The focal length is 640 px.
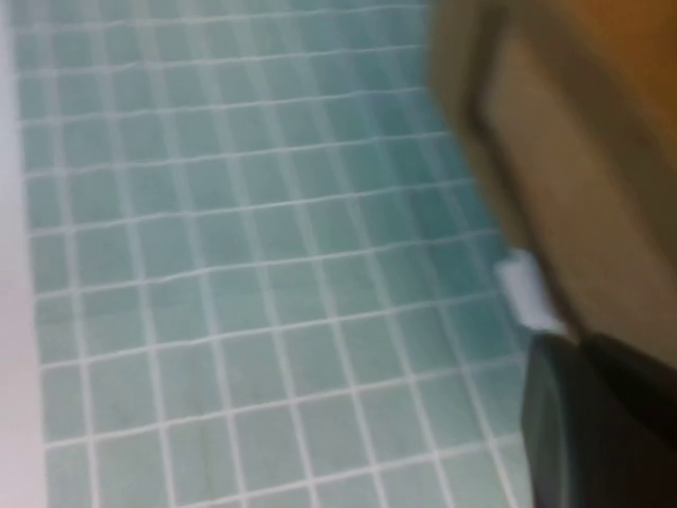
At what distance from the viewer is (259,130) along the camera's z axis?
1.595 feet

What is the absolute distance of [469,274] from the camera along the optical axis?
45.5 centimetres

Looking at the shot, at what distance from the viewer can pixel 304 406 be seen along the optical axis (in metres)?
0.390

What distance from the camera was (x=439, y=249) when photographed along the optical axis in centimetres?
46.1

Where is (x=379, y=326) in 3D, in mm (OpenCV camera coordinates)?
(32, 43, 423)

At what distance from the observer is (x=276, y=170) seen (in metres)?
0.471

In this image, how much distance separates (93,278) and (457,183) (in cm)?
27.1

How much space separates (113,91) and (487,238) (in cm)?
29.9

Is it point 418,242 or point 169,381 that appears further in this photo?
point 418,242

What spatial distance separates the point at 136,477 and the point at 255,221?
0.182 m

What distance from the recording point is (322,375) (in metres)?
0.401

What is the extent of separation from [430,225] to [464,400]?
130mm

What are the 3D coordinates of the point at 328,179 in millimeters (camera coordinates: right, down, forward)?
(-1, -61, 475)

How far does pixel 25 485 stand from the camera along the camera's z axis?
34.4 centimetres

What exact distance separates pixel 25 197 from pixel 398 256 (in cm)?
25.4

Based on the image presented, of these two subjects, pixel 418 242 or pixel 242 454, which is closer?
pixel 242 454

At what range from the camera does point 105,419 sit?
36.7 cm

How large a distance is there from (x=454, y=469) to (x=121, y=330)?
219 millimetres

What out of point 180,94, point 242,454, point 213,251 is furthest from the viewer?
point 180,94

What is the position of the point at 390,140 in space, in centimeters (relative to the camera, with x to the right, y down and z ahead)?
(4.8, -9.5, 50.2)

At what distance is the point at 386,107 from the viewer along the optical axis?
0.518 m

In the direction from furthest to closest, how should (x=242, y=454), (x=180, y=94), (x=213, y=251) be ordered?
(x=180, y=94) > (x=213, y=251) > (x=242, y=454)
